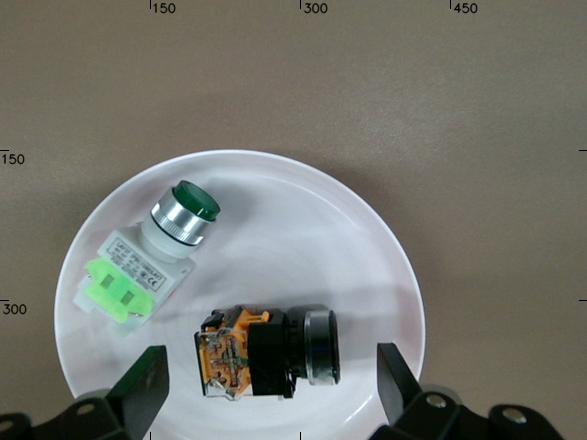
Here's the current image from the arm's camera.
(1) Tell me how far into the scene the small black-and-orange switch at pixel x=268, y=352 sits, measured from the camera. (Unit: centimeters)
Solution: 16.4 cm.
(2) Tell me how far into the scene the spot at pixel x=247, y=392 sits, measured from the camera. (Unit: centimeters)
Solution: 16.8 cm.
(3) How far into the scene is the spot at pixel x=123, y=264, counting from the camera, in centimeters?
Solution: 16.0 cm.
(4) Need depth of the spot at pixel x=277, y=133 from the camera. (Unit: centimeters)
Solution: 17.9 cm.
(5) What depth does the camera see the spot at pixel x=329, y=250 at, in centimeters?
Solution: 18.3 cm.
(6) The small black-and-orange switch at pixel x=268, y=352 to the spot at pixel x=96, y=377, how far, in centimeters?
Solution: 10.1 cm.
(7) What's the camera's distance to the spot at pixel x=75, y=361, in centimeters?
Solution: 18.4 cm.
